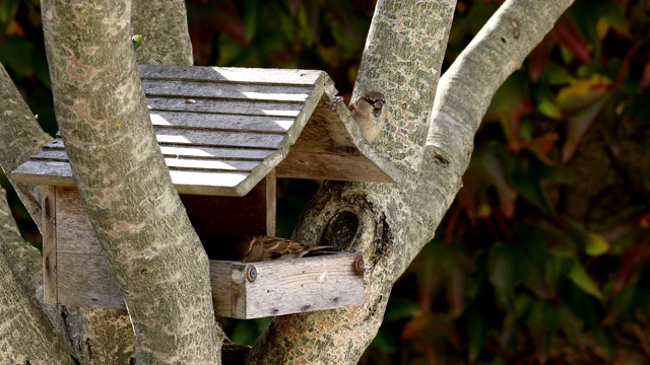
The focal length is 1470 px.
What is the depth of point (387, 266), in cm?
206.4
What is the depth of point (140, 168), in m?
1.661
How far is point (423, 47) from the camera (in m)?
2.123
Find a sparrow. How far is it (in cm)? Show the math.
Pixel: (271, 248)
Opposite edges: (237, 248), (331, 246)
Size in pixels = sqrt((331 - 237)**2 + (248 - 246)**2) = 94 px
True size ~ 12.8 cm
Depth = focal length * true size / size in pixels = 1470 * 12.8 / 94 = 200.2 cm
